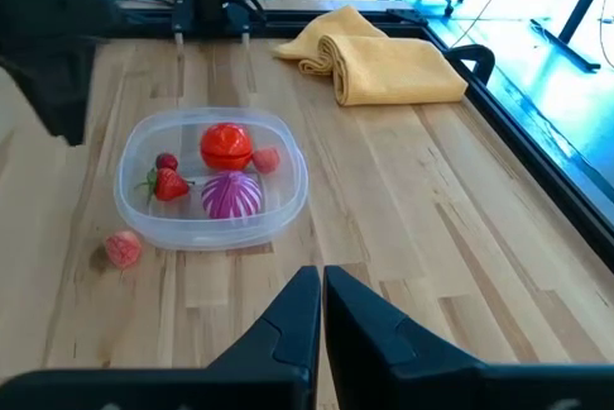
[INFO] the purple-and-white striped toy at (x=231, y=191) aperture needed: 5.7 centimeters
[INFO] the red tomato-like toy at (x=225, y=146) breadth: 5.2 centimeters
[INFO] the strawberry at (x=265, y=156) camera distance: 45.1 centimeters
